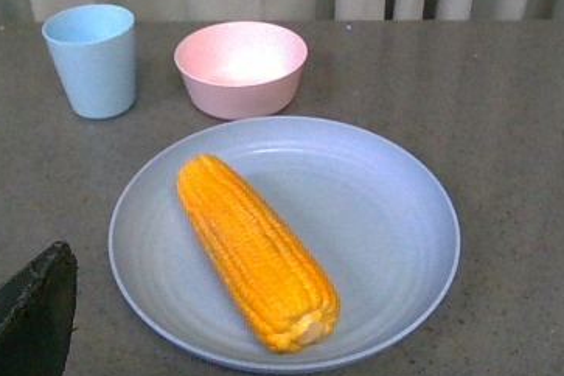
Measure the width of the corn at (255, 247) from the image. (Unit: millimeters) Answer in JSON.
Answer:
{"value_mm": 48}
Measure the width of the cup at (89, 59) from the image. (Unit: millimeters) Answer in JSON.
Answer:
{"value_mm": 68}
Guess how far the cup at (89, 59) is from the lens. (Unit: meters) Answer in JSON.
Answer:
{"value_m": 0.512}
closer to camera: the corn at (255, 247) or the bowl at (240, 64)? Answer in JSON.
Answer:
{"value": "corn"}
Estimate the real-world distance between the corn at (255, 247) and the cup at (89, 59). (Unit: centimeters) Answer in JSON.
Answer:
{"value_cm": 24.4}
